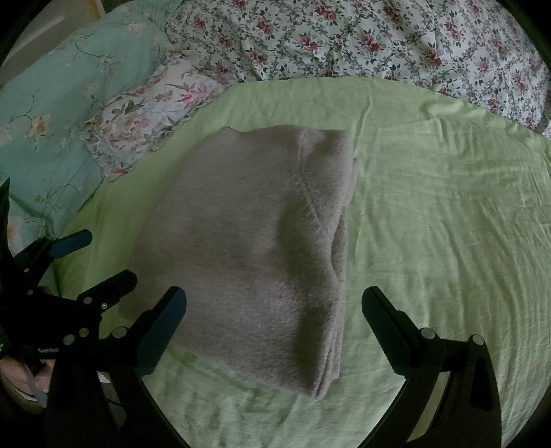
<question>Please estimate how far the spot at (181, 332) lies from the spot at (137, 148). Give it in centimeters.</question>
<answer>49.0 centimeters.</answer>
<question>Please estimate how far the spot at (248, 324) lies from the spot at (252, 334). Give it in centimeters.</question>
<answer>0.9 centimeters.</answer>
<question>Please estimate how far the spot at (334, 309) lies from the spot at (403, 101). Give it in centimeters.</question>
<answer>39.4 centimeters.</answer>
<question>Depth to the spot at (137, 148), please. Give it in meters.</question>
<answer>0.440 meters.</answer>
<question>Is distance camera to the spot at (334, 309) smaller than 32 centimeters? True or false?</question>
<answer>True.</answer>
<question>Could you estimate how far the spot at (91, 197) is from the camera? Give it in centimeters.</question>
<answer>40.7 centimeters.</answer>
